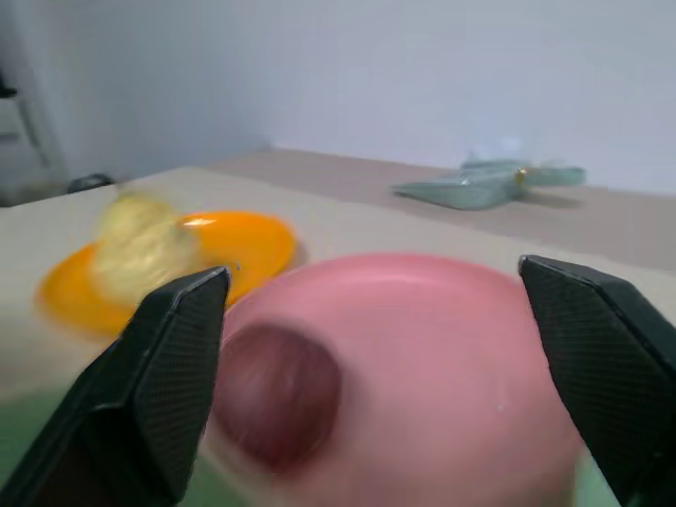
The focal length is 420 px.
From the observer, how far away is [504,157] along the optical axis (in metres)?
0.525

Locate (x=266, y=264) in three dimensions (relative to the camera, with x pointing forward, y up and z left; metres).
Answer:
(0.337, -0.010, 0.053)

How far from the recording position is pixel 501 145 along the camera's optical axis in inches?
20.54

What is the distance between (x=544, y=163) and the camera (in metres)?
0.497

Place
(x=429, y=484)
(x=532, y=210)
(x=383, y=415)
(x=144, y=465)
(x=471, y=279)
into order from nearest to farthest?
1. (x=144, y=465)
2. (x=429, y=484)
3. (x=383, y=415)
4. (x=471, y=279)
5. (x=532, y=210)

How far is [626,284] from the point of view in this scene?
7.4cm

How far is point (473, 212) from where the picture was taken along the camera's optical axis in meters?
0.429

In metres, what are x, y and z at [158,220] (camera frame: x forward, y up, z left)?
(0.273, 0.021, 0.114)

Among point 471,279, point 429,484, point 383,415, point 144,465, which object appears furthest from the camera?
point 471,279

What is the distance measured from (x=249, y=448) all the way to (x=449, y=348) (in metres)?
0.121

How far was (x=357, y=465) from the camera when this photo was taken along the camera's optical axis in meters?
0.166

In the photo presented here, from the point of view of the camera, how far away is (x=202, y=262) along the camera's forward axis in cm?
30.0

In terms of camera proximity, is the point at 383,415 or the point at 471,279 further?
the point at 471,279

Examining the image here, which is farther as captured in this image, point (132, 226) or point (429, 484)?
point (132, 226)

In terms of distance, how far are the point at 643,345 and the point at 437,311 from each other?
0.662ft

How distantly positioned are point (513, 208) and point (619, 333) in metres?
0.393

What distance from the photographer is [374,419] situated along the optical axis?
18.9cm

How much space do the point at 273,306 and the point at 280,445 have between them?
119 mm

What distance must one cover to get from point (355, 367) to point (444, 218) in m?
0.241

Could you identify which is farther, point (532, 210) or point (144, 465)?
point (532, 210)

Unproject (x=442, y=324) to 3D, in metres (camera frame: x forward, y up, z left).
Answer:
(0.249, -0.043, -0.065)

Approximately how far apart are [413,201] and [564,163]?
0.607ft

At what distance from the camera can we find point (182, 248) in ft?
0.912
